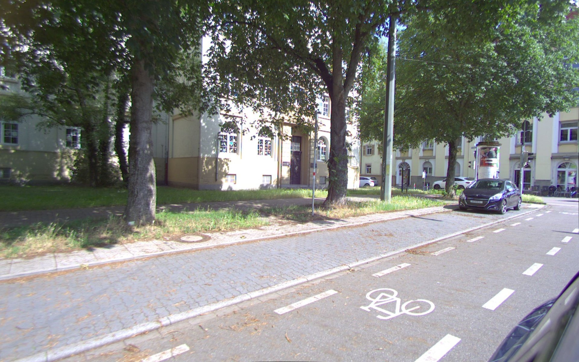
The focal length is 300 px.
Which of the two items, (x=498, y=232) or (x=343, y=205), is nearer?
(x=498, y=232)

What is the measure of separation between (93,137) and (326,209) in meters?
12.4

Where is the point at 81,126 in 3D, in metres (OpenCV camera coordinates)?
(-11.97, -2.86, 17.54)

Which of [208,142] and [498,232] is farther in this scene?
[208,142]

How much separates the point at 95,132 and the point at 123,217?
1120 cm

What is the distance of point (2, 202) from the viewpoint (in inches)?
389

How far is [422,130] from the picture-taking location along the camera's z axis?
64.3ft

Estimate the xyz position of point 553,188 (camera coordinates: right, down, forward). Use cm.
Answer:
(2702, 112, 3021)

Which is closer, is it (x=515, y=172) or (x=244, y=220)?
(x=244, y=220)

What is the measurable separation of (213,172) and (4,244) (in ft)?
52.5

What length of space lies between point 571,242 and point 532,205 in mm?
11715

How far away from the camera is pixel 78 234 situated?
5772 millimetres

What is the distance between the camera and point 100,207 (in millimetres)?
9287

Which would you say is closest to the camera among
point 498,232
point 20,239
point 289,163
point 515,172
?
point 20,239

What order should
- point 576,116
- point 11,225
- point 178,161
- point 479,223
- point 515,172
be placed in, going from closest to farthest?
1. point 11,225
2. point 479,223
3. point 178,161
4. point 576,116
5. point 515,172

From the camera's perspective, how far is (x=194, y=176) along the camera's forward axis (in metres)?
20.9

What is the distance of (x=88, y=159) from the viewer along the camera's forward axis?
18075mm

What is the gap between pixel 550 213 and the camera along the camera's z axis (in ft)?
42.7

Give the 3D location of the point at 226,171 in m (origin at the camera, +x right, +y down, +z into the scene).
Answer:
(-4.24, -0.41, 21.62)

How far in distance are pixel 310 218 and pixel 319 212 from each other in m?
0.98

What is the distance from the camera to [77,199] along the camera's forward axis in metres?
11.8

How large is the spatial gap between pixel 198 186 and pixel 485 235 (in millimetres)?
16757

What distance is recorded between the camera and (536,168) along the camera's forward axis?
31716 millimetres
